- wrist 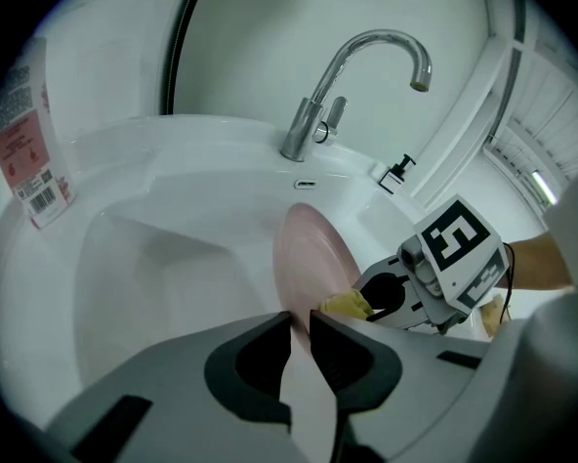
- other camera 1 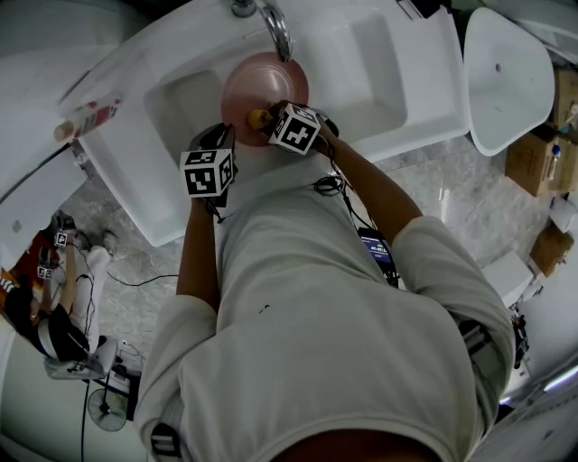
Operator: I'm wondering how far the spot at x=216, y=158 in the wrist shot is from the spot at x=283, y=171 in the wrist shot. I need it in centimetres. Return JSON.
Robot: {"answer_cm": 10}
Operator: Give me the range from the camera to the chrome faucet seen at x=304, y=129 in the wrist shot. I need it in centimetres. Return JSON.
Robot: {"answer_cm": 22}
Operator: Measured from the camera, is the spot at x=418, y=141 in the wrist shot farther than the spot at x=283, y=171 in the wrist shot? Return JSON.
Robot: {"answer": true}
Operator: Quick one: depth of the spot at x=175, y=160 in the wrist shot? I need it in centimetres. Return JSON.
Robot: {"answer_cm": 15}
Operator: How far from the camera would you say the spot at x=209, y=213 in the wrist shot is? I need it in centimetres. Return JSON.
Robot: {"answer_cm": 19}
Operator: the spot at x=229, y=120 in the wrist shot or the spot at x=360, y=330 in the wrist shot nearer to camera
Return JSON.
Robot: {"answer": "spot at x=360, y=330 in the wrist shot"}
